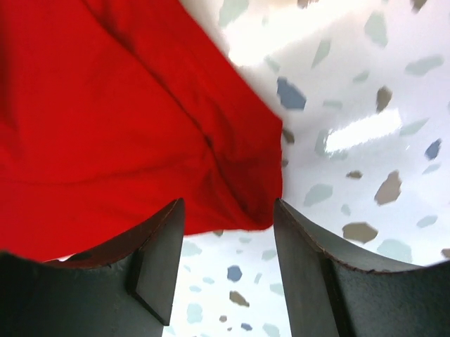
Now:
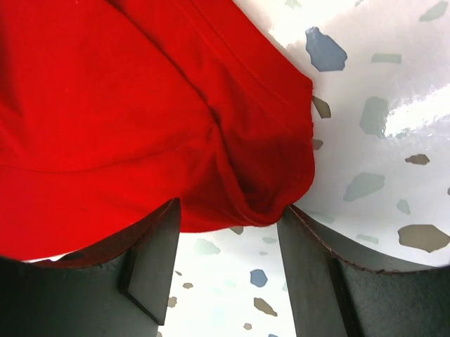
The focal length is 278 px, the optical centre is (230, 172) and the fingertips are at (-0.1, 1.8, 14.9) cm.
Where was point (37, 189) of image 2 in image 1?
[26, 199]
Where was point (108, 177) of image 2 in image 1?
[104, 188]
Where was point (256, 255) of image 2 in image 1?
[233, 253]
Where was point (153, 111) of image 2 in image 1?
[153, 132]
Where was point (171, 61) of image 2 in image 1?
[172, 94]
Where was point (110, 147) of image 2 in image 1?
[109, 162]
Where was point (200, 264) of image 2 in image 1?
[183, 263]
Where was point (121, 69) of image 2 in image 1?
[127, 97]
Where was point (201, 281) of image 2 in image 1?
[184, 278]
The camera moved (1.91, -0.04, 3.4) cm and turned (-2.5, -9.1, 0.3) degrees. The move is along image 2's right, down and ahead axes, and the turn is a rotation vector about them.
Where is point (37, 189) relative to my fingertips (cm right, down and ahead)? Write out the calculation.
Match in image 1: (26, 199)
Lens distortion: small
With the camera's turn undone = (26, 199) rotated by (2.5, 9.1, -0.3) degrees = (88, 186)
Disparity in x = 88 - 37 = 51 px
Pixels from centre = 88 - 230 = -142 px
Depth = (focal length × move right - pixels from centre × move ahead) / disparity = (278 × 1.91 - (-142) × 3.4) / 51 = (530.98 - (-482.8)) / 51 = 1013.78 / 51 = 19.9 cm
Right of the camera ≈ -14.1 cm
Down from the camera ≈ 1.2 cm
Offset = (right, down, depth) - fingertips = (-14.1, 1.2, 19.9) - (-0.1, 1.8, 14.9) = (-14.0, -0.6, 5.0) cm
Would closing now pinch that exact spot? no
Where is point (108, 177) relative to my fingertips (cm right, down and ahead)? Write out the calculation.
Match in image 1: (104, 188)
Lens distortion: small
With the camera's turn undone = (104, 188) rotated by (2.5, 9.1, -0.3) degrees = (154, 176)
Disparity in x = 154 - 108 = 46 px
Pixels from centre = 154 - 230 = -76 px
Depth = (focal length × move right - pixels from centre × move ahead) / disparity = (278 × 1.91 - (-76) × 3.4) / 46 = (530.98 - (-258.4)) / 46 = 789.38 / 46 = 17.2 cm
Right of the camera = (x - centre x) × depth / focal length = (108 - 230) × 17.2 / 278 = -7.5 cm
Down from the camera = (y - centre y) × depth / focal length = (177 - 172) × 17.2 / 278 = 0.3 cm
Offset = (right, down, depth) - fingertips = (-7.5, 0.3, 17.2) - (-0.1, 1.8, 14.9) = (-7.4, -1.5, 2.3) cm
Would closing now pinch that exact spot? no
